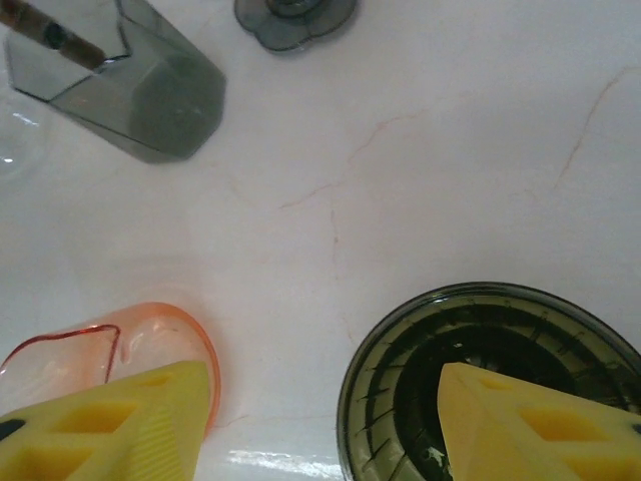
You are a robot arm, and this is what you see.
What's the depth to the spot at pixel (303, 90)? 26.4 centimeters
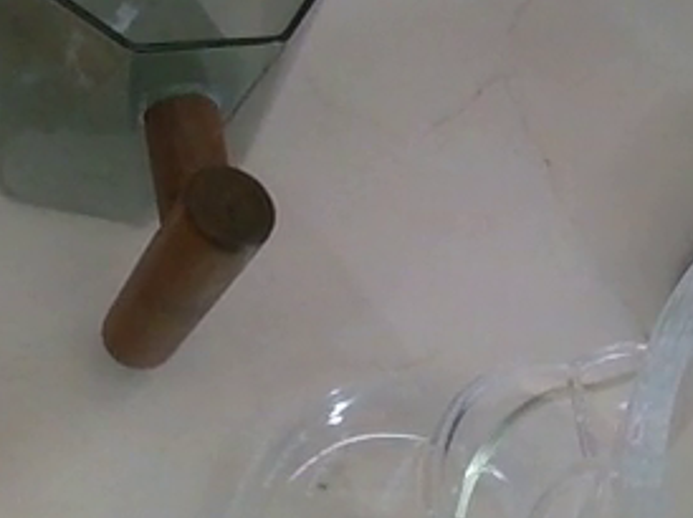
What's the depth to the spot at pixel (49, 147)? 25.1 centimeters
